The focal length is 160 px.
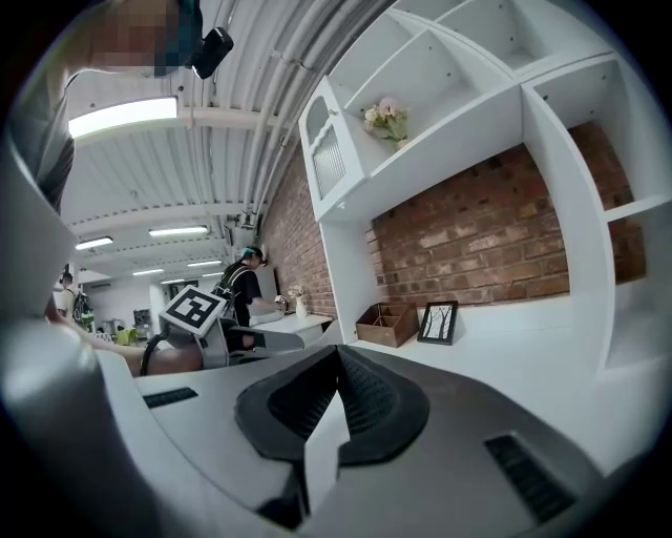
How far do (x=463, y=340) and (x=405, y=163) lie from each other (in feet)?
1.738

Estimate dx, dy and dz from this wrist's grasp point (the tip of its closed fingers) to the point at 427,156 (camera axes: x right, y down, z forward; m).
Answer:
(0.233, -0.335, 0.211)

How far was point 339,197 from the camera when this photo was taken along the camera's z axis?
485mm

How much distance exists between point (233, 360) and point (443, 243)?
0.682 meters

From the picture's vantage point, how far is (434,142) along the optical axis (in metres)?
0.269

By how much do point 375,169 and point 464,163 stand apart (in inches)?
11.06

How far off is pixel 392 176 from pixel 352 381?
1.565 ft

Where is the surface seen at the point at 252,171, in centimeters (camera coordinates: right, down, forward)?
(-106.8, -121.3, 167.5)

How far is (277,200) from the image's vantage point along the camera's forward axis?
2.178 m

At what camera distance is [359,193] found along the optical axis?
0.473 meters

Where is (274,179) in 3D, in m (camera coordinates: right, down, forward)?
(-0.886, -1.254, 1.975)

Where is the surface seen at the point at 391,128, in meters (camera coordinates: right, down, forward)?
(0.181, -0.471, 0.418)

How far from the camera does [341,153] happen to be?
1.472ft

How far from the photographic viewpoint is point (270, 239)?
9.048ft

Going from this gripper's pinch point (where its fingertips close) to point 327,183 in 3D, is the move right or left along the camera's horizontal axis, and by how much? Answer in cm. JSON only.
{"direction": "left", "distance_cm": 3.3}

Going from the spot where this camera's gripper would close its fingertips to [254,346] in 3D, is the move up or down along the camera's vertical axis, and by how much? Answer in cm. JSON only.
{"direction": "down", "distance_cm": 4.8}

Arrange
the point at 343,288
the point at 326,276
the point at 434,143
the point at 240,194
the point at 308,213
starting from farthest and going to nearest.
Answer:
the point at 240,194
the point at 308,213
the point at 326,276
the point at 343,288
the point at 434,143

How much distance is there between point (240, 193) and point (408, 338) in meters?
3.378

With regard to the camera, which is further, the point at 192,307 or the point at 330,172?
the point at 330,172

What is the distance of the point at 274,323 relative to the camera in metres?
1.442

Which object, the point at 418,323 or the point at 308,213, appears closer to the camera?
the point at 418,323

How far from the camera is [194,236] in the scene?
130.82 inches

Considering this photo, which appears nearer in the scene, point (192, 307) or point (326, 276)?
point (192, 307)

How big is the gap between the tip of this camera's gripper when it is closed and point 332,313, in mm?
1197

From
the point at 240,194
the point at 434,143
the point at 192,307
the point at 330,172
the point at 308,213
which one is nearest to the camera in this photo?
the point at 192,307

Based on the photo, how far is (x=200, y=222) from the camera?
2875 mm

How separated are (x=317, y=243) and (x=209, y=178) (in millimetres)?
2297
